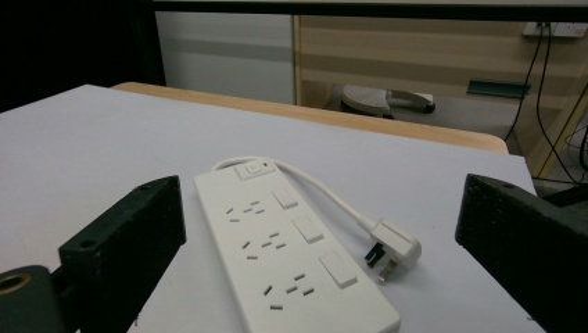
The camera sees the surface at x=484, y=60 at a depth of 4.2 ft.
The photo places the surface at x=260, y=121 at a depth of 1.6 ft.
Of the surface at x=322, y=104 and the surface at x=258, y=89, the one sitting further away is the surface at x=322, y=104.
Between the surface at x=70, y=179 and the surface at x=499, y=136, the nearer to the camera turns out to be the surface at x=70, y=179.
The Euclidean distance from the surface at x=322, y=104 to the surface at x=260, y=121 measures 5.2 ft.
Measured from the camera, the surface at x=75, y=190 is 1.1 ft away.
